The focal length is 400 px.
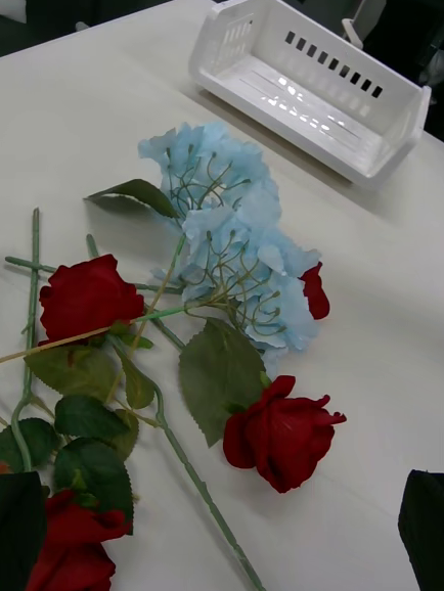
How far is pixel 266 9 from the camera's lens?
0.736 meters

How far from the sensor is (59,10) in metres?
2.054

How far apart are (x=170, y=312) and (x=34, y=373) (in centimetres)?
12.9

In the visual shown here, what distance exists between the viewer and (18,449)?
0.271m

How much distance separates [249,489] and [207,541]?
0.051 meters

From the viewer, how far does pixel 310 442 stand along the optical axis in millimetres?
306

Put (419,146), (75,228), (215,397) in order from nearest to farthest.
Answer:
(215,397)
(75,228)
(419,146)

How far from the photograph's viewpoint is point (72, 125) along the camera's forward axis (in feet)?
1.645

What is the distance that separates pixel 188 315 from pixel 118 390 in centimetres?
10.3

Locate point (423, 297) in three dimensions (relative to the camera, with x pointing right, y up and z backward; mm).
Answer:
(281, -2, -556)

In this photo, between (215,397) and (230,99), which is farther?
(230,99)

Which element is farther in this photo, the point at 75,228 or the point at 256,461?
the point at 75,228

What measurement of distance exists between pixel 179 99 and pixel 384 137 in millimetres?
417

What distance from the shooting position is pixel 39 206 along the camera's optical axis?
0.413 meters

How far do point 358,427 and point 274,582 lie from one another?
16.1 centimetres

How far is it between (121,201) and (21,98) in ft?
0.663

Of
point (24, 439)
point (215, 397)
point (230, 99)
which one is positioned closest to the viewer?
point (24, 439)

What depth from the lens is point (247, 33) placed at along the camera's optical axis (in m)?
0.720

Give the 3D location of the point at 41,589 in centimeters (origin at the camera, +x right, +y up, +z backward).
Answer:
(-8.9, -14.5, -20.0)

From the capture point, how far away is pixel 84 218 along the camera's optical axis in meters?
0.425

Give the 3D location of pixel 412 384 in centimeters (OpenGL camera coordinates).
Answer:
(21.7, -10.2, -45.6)

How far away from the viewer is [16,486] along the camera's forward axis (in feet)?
0.301
